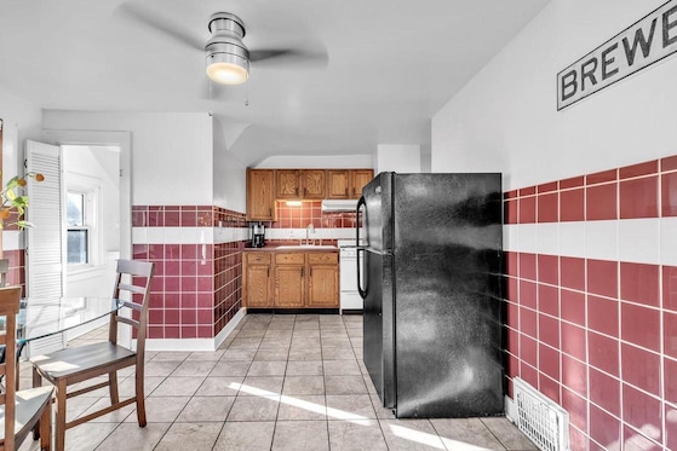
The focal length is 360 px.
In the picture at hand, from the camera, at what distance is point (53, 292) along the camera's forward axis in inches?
128

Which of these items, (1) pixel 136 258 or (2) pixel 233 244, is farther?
(2) pixel 233 244

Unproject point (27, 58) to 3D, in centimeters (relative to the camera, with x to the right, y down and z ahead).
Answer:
(-208, -112, 232)

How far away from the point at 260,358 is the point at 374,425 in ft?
4.65

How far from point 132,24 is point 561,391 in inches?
116

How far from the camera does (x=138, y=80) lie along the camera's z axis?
8.77 feet

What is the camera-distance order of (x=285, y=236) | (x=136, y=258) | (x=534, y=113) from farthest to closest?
(x=285, y=236), (x=136, y=258), (x=534, y=113)

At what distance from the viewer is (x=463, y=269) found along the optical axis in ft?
7.40

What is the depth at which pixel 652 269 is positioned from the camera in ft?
4.33

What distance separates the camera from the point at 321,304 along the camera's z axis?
4.89 meters

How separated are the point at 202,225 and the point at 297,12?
223cm

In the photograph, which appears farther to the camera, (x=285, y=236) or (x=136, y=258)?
(x=285, y=236)

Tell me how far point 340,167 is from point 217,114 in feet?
7.58

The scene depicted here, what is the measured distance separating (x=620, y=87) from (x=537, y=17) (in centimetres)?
77

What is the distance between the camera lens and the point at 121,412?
219 centimetres

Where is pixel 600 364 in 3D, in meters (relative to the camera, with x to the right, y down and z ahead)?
(1.09, 0.58, 1.55)

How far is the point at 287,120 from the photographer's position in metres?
3.70

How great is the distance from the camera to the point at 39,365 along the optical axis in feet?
5.84

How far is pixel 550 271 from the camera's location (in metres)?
1.86

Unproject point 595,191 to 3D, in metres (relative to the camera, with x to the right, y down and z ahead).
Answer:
(1.08, -0.14, 1.58)

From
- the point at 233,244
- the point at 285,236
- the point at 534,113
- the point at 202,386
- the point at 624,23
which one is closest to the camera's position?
the point at 624,23

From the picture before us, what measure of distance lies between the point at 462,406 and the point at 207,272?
246 cm

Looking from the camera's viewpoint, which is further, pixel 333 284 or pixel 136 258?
pixel 333 284
